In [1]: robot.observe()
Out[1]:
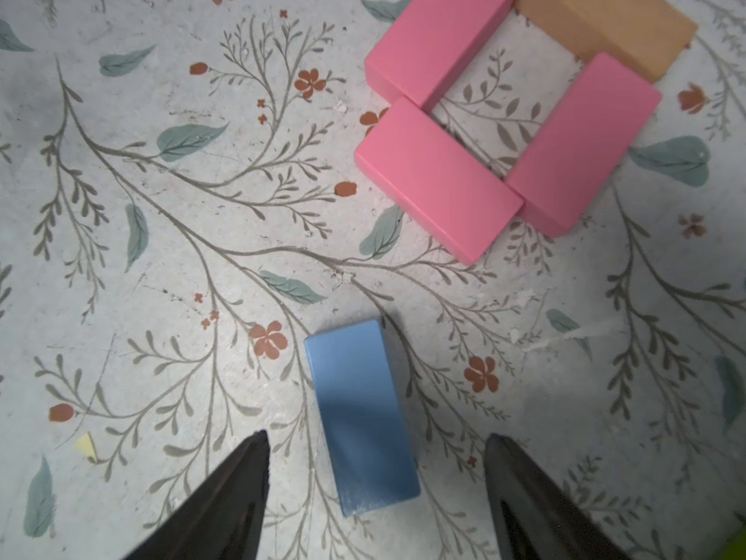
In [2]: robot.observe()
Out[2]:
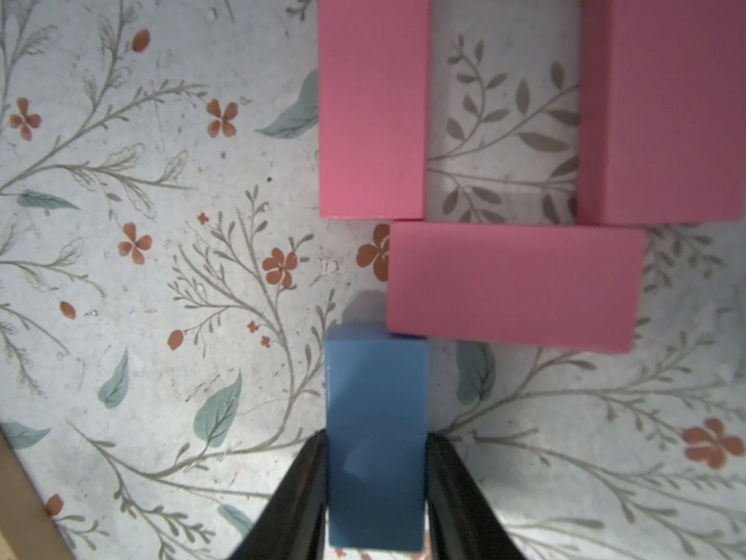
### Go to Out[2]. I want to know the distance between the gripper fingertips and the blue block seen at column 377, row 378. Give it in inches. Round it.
1

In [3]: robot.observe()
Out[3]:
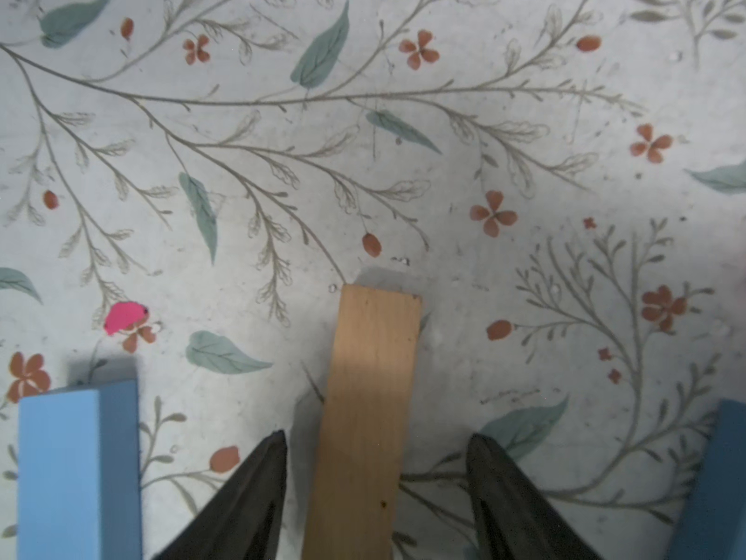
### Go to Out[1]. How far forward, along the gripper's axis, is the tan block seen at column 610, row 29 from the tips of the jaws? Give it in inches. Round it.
3

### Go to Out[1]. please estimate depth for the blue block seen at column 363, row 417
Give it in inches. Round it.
4

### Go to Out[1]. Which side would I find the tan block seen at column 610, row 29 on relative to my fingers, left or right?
right

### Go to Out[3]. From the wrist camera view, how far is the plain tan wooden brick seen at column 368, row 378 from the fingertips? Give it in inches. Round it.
1

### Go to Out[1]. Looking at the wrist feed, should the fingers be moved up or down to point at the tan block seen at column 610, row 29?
up

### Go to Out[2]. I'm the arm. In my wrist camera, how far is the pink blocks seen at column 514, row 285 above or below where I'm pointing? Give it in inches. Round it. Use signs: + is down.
-2

